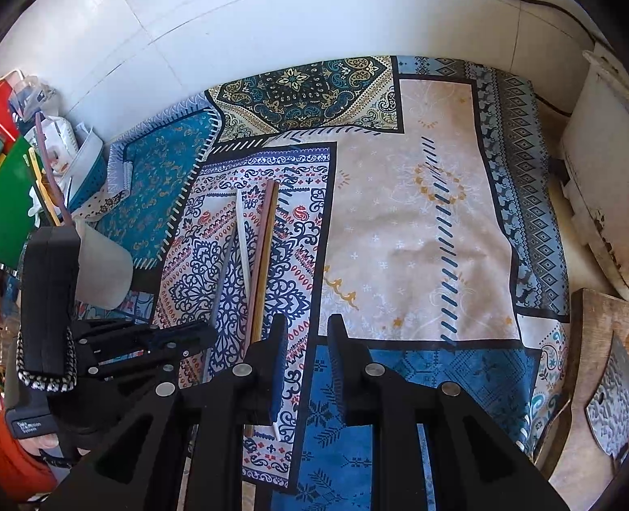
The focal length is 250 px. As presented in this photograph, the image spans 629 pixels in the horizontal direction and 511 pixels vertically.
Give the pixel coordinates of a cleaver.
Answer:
(607, 394)

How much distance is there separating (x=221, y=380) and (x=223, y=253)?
0.17 meters

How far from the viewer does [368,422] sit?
6.5cm

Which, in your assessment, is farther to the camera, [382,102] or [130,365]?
[382,102]

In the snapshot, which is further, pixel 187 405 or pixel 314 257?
pixel 314 257

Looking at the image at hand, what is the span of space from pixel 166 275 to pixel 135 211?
145 millimetres

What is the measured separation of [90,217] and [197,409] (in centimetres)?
44.4

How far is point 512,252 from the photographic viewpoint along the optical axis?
0.16m

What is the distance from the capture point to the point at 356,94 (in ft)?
0.83

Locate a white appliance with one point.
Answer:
(598, 175)

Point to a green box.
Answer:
(7, 204)

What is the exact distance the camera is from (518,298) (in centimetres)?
15.5

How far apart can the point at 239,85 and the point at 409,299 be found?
0.31 meters

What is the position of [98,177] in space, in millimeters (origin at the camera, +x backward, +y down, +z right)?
(-331, -155, -414)

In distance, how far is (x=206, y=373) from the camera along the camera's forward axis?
7.27 inches

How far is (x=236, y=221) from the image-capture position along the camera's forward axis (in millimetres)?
238

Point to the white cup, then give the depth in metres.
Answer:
(102, 272), 0.198 metres

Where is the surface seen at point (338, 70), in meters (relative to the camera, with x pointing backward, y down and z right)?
(-0.228, -0.211, 0.030)

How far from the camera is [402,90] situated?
0.23 meters

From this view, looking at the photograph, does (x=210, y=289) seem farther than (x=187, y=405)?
Yes

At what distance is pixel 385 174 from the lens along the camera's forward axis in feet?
0.73
